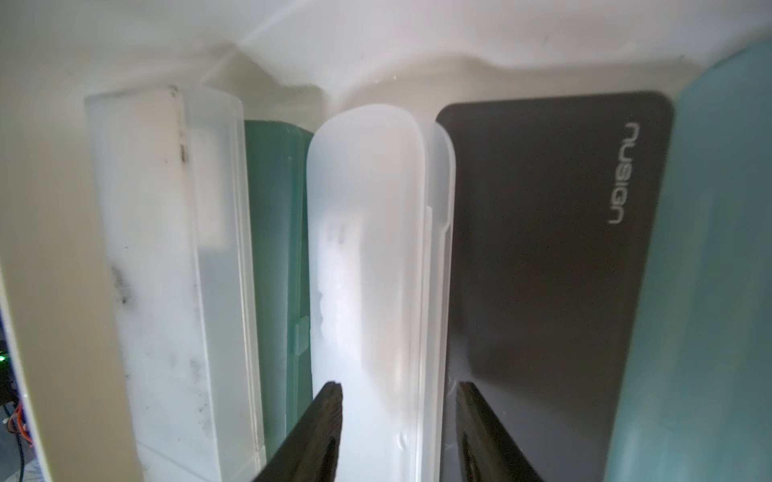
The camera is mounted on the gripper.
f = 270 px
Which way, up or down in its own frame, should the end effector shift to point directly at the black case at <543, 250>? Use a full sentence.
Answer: In the end effector's frame, the vertical direction toward the black case at <543, 250> is up.
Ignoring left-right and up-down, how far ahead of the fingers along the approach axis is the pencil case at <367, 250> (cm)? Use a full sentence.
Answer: The axial distance from the jaws to the pencil case at <367, 250> is 3.8 centimetres.
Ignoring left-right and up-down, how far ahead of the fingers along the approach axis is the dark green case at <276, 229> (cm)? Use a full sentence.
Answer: The axial distance from the jaws to the dark green case at <276, 229> is 6.1 centimetres.
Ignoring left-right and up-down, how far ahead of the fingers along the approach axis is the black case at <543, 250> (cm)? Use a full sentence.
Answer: The axial distance from the jaws to the black case at <543, 250> is 2.1 centimetres.
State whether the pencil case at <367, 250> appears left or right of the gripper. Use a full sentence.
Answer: From the hand's current position, the pencil case at <367, 250> is to the left.
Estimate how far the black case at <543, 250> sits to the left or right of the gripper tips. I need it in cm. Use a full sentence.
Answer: Laterally, the black case at <543, 250> lies away from the gripper tips by 5.1 centimetres right.
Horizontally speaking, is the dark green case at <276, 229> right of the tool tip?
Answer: no
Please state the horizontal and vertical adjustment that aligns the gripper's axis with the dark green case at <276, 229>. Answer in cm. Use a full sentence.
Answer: In the gripper's frame, pointing the fingers straight at the dark green case at <276, 229> calls for a shift of 6.0 centimetres left and 3.3 centimetres up.
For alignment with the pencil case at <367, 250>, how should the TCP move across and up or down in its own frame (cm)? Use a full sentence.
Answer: In the gripper's frame, pointing the fingers straight at the pencil case at <367, 250> calls for a shift of 1.2 centimetres left and 3.4 centimetres up.
